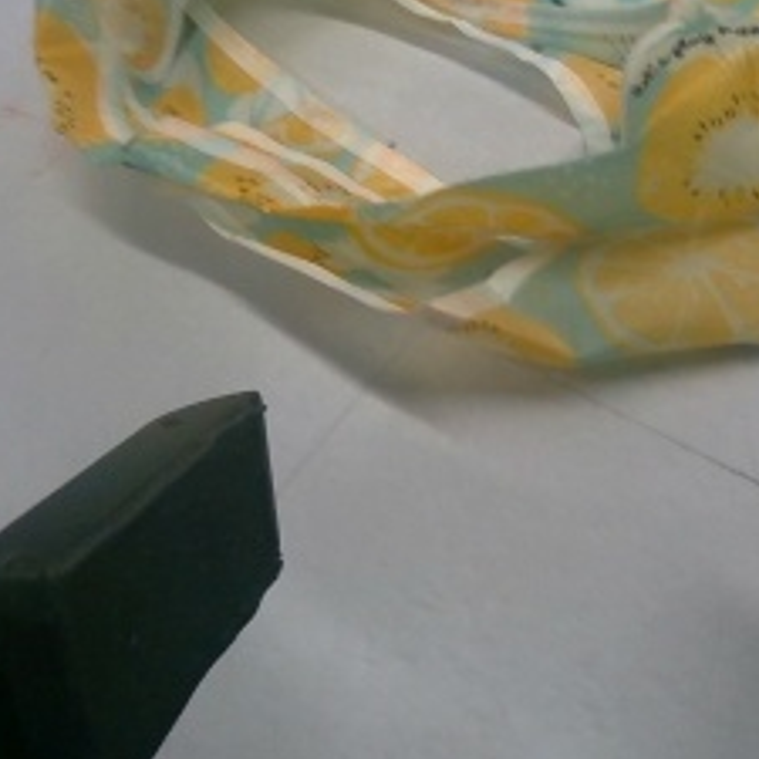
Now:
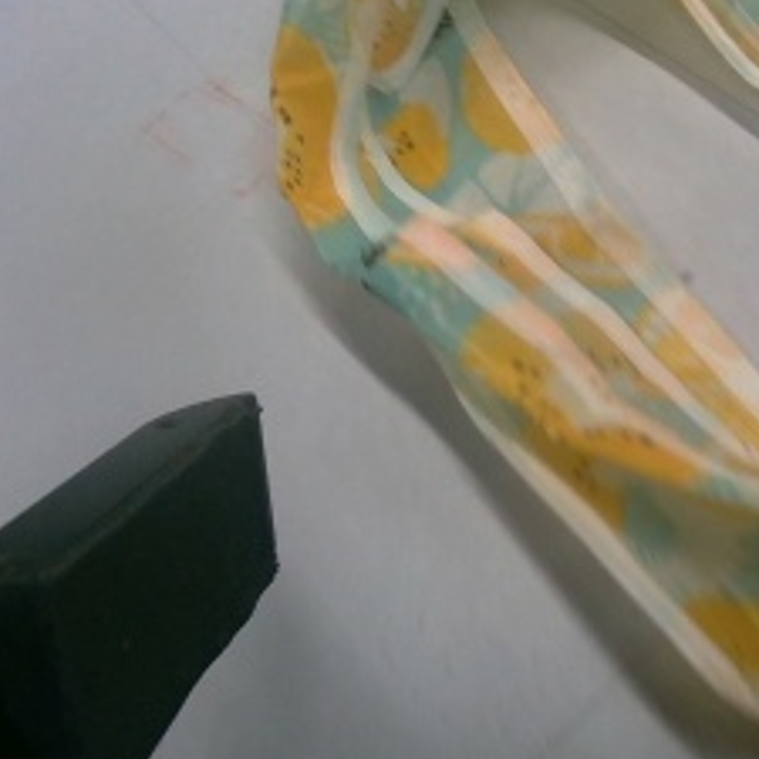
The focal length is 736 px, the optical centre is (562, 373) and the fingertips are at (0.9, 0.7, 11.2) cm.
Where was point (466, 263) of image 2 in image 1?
[201, 137]
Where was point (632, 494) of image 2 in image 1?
[346, 261]
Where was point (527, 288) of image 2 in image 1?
[256, 152]
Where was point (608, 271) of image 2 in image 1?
[325, 145]
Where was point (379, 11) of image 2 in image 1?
[119, 2]
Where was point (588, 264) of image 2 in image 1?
[310, 144]
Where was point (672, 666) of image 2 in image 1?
[403, 372]
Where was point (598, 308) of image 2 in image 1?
[317, 163]
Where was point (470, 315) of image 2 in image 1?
[202, 160]
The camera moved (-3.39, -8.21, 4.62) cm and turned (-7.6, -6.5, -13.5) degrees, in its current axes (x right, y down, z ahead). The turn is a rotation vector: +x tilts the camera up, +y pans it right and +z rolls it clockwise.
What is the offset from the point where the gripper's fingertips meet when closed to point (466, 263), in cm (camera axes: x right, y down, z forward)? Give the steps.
In image 1: (201, 137)
Lens distortion: small
Without the rotation = (201, 137) rotated by (7.6, 6.5, 13.5) degrees = (357, -33)
Shift in y = -33 - 263 = -296 px
Pixels from centre = -33 - 373 = -406 px
Depth = (focal length · move down - pixels from centre · move ahead) / shift = (736 · (-8.21) - (-406) · 4.62) / (-296) = (-6042.56 - (-1875.72)) / (-296) = -4166.84 / (-296) = 14.1 cm
Right of the camera = (x - centre x) · depth / focal length = (466 - 562) · 14.1 / 736 = -1.8 cm
Down from the camera = (y - centre y) · depth / focal length = (263 - 373) · 14.1 / 736 = -2.1 cm
From the fingertips = (right, down, depth) - fingertips = (-1.8, -2.1, 14.1) - (0.9, 0.7, 11.2) = (-2.7, -2.8, 2.9) cm
Between the fingers? no
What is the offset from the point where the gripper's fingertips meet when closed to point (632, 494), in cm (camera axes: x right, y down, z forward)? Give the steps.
In image 1: (346, 261)
Lens distortion: small
Without the rotation = (346, 261) rotated by (7.6, 6.5, 13.5) degrees = (471, 125)
Shift in y = 125 - 494 = -369 px
Pixels from centre = 125 - 373 = -248 px
Depth = (focal length · move down - pixels from centre · move ahead) / shift = (736 · (-8.21) - (-248) · 4.62) / (-369) = (-6042.56 - (-1145.76)) / (-369) = -4896.8 / (-369) = 13.3 cm
Right of the camera = (x - centre x) · depth / focal length = (632 - 562) · 13.3 / 736 = 1.3 cm
Down from the camera = (y - centre y) · depth / focal length = (494 - 373) · 13.3 / 736 = 2.2 cm
From the fingertips = (right, down, depth) - fingertips = (1.3, 2.2, 13.3) - (0.9, 0.7, 11.2) = (0.4, 1.5, 2.1) cm
Between the fingers? no
